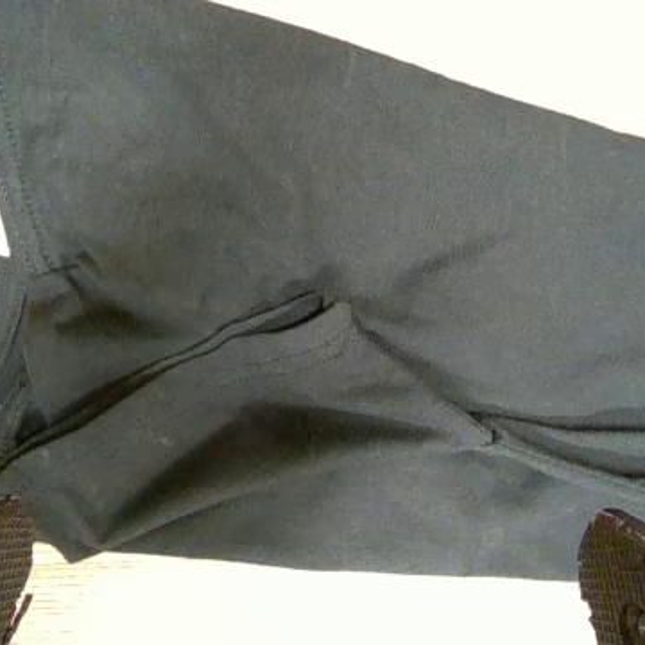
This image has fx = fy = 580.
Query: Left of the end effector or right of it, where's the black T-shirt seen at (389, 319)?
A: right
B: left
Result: A
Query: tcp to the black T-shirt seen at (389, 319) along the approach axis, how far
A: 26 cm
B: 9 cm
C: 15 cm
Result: C
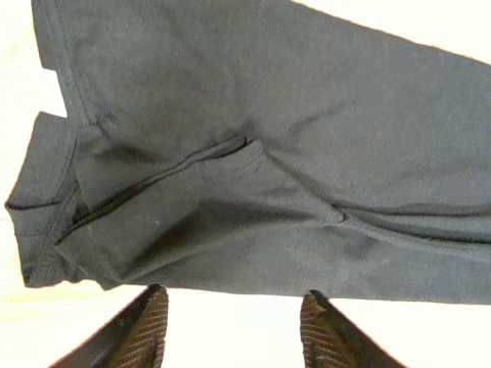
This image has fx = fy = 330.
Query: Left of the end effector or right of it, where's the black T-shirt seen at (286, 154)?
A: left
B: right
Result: B
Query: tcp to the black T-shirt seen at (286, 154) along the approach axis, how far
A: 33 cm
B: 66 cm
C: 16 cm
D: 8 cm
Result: C
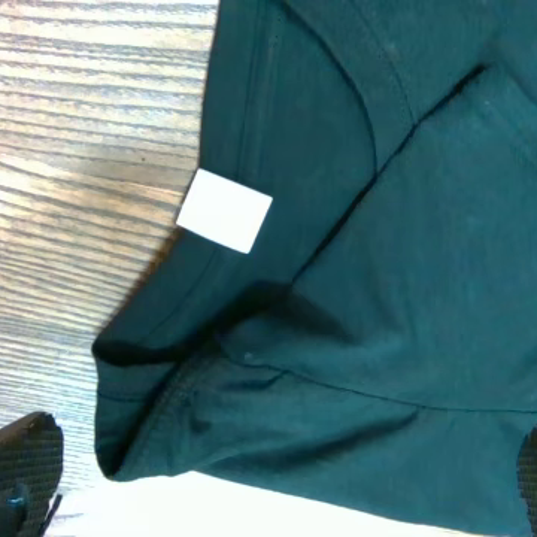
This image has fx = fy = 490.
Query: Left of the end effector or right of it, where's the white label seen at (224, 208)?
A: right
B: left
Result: B
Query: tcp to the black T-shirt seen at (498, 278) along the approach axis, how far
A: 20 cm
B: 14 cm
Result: B
